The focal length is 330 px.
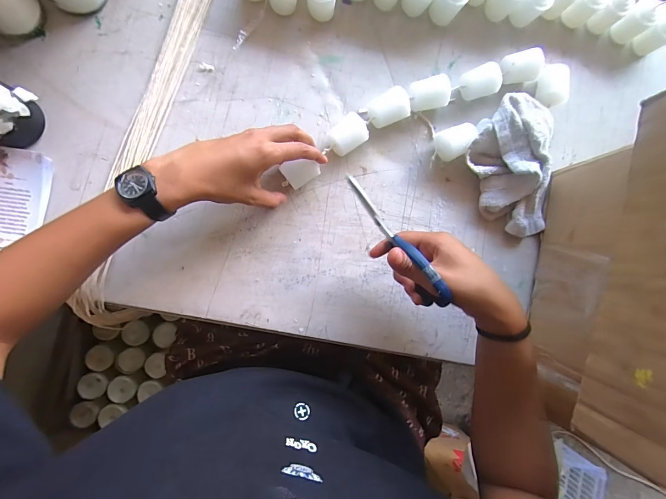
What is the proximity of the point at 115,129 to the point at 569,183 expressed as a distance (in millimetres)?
566

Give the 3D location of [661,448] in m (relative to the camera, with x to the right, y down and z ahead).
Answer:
(0.223, 0.135, 0.223)

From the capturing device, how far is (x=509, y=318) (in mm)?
304

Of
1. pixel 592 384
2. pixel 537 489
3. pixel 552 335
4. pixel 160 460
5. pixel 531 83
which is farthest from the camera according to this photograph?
pixel 531 83

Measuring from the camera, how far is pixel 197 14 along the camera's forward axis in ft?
1.340

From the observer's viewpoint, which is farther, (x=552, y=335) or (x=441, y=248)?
(x=552, y=335)

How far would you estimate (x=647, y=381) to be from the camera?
23.8 cm

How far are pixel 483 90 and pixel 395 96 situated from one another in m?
0.122

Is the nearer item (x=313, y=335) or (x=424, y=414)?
(x=313, y=335)

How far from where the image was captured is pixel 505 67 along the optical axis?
0.443m

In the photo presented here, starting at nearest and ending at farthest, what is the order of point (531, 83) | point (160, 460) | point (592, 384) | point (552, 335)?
point (160, 460)
point (592, 384)
point (552, 335)
point (531, 83)

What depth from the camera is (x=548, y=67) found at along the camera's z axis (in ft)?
1.454

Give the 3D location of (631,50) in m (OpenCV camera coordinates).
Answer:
(0.446, -0.298, 0.492)

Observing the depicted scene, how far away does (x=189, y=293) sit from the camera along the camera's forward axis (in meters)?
0.392

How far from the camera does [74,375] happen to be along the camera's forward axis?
0.870 metres

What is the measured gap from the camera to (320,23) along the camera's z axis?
0.430m

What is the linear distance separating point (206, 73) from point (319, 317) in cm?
33.5

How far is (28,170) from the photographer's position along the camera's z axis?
36.8 cm

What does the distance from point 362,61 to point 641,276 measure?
38.4 centimetres

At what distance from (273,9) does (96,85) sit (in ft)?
0.770

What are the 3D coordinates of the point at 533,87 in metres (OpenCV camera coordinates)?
(0.282, -0.228, 0.465)

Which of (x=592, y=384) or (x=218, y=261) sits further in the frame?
(x=218, y=261)

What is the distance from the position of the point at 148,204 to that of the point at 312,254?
191 millimetres
